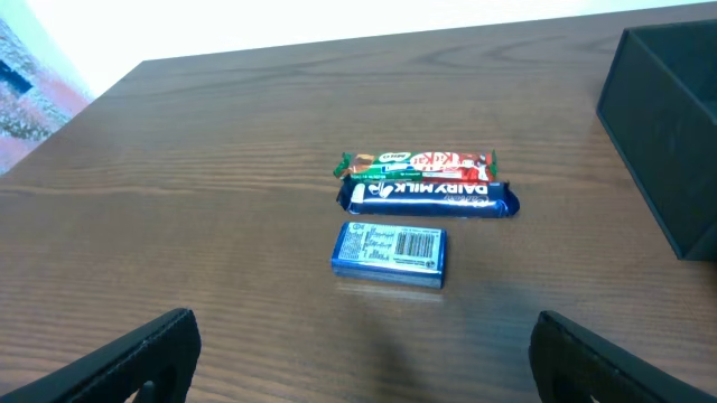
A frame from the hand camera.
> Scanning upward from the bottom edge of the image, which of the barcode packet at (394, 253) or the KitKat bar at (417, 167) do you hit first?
the barcode packet
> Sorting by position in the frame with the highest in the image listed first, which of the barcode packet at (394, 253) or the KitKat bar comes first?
the KitKat bar
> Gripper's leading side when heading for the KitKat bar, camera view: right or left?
right
